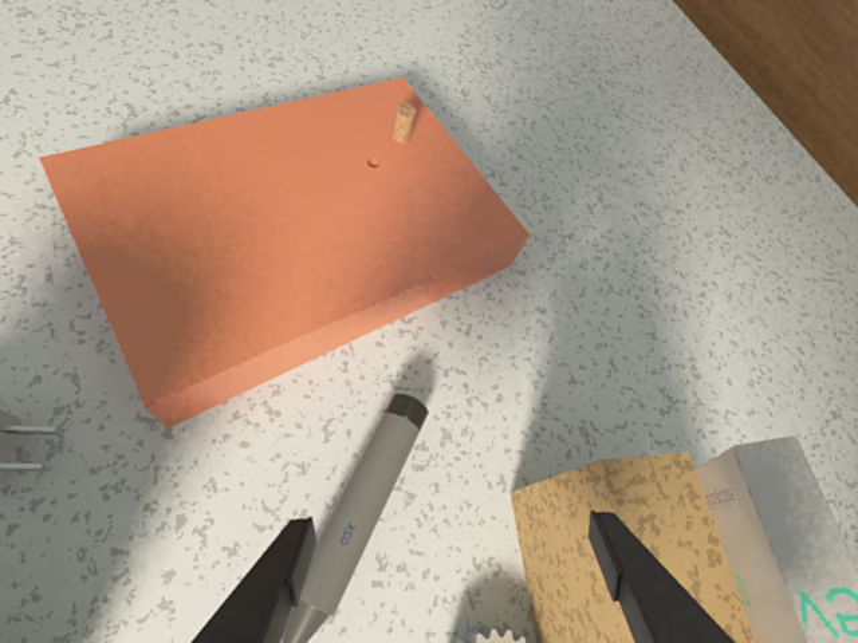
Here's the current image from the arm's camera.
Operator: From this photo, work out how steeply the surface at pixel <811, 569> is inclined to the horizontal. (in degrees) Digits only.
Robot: 32
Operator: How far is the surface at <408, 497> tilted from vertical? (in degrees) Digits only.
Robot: 90
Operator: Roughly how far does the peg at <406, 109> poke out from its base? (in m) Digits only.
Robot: 0.016
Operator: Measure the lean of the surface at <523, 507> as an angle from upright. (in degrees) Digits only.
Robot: 0
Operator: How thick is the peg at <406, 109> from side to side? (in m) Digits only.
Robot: 0.010
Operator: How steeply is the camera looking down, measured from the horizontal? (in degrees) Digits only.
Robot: 60
